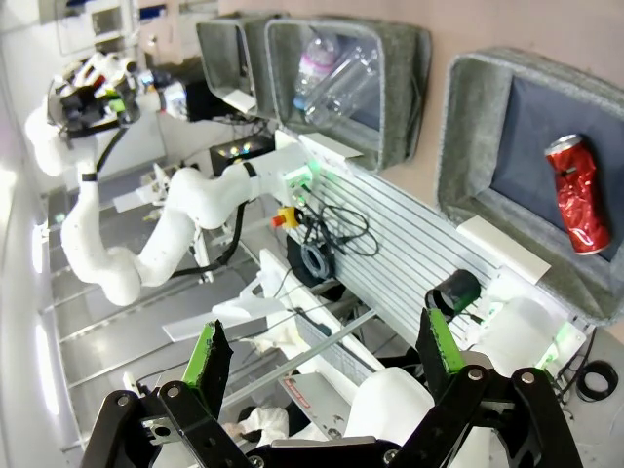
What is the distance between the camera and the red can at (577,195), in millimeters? Its depth is about 307 mm.
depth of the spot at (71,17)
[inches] 134.5 in.
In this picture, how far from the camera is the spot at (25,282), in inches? Its depth is about 111.5 in.
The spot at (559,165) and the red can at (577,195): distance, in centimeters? The distance is about 3.9 cm.
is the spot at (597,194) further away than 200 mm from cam Yes
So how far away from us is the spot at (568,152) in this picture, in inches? The camera is 11.7 in from the spot at (568,152).
